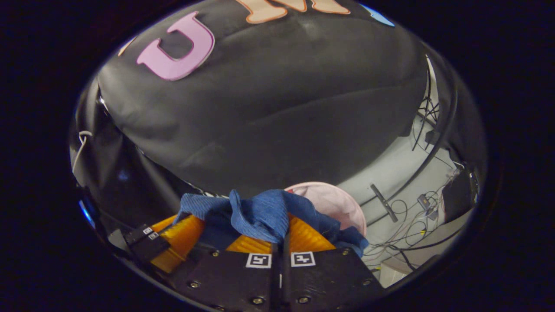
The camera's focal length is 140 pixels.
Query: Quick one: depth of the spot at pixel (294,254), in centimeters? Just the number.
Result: 6.8
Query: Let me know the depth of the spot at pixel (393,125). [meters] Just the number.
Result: 0.487
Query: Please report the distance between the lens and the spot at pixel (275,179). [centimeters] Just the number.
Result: 62.9
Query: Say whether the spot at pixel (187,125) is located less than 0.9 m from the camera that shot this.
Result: Yes
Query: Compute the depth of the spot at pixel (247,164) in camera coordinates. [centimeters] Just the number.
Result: 54.6
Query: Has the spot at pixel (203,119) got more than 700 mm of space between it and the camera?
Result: No
